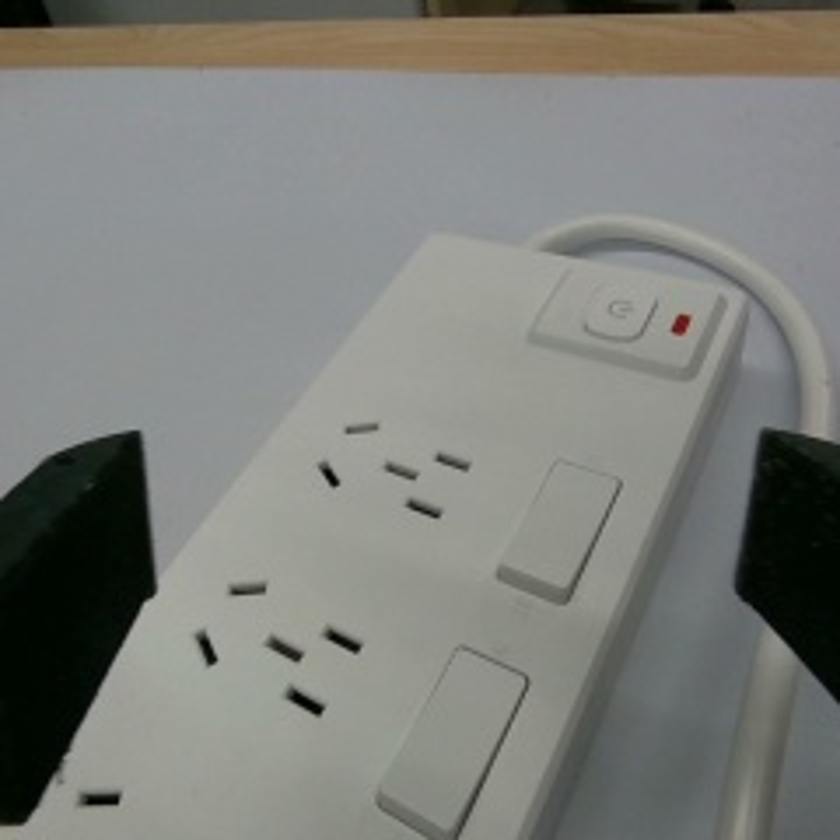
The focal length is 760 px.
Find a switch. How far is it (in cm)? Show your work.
Location: (453, 743)
Edge pixels: (414, 725), (489, 762)
Apparent span = sqrt((489 - 414)^2 + (762 - 725)^2) = 84 px
Real span ≈ 1.3 cm
Distance from the camera = focal length * real span / apparent span = 760 * 1.3 / 84 = 11.8 cm
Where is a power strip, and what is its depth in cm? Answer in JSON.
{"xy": [358, 680], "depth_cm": 13.3}
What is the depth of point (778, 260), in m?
0.21
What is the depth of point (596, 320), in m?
0.17
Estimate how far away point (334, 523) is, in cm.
15.5
